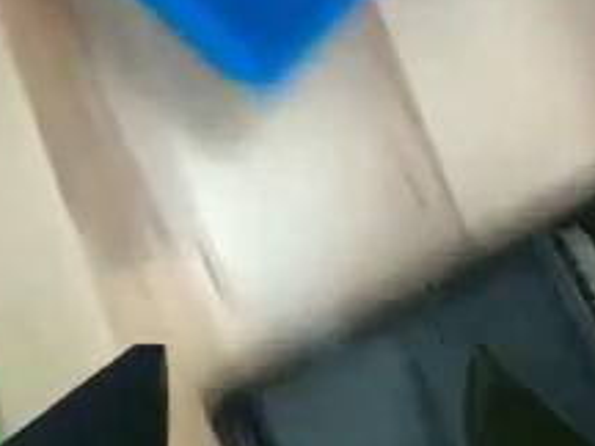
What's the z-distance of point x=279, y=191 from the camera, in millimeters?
343
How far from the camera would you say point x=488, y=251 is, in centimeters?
34.6
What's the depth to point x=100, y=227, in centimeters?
32.8
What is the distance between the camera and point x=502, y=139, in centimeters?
36.2
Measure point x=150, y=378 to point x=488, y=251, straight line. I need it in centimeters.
26.8
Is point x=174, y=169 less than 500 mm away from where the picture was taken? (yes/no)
yes
